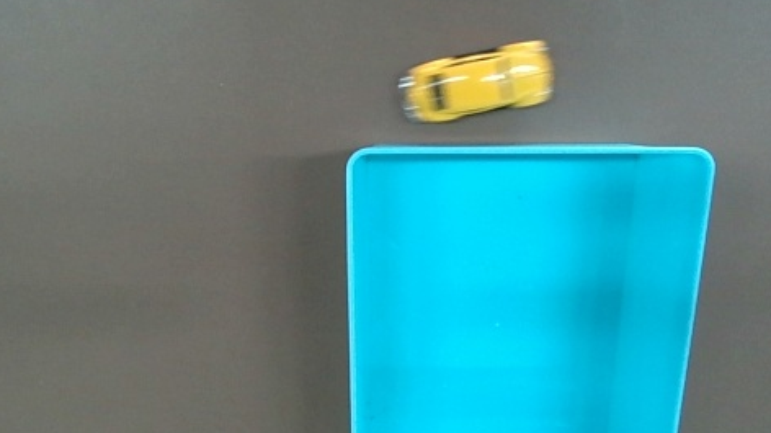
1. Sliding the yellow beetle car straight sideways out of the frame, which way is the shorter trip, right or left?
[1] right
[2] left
1
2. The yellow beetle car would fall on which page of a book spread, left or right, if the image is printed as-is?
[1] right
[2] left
1
